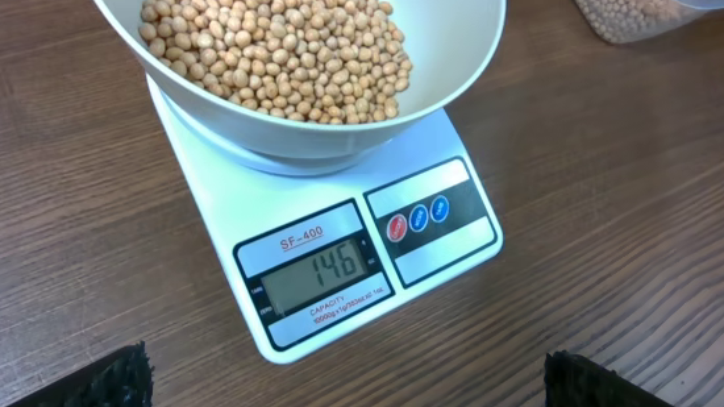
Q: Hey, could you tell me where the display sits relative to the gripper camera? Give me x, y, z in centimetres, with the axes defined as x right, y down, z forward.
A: (-2.3, 2.8, 21.4)
